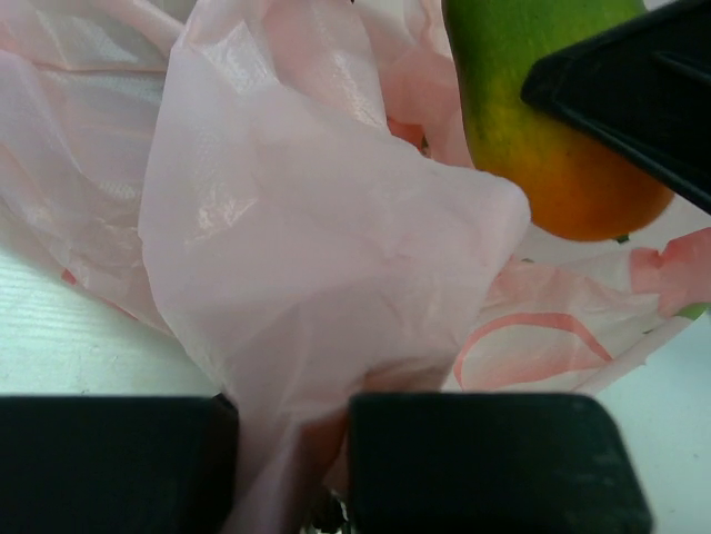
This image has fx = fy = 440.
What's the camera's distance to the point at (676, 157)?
about 110 millimetres
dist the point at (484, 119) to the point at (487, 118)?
about 1 millimetre
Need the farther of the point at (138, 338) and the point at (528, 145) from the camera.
the point at (138, 338)
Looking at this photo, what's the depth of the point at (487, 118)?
about 145 millimetres
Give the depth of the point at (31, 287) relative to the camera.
about 187 millimetres
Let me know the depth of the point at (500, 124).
about 141 millimetres
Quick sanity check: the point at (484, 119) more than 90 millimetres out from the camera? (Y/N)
Y
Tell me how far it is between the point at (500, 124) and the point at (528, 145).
about 12 millimetres
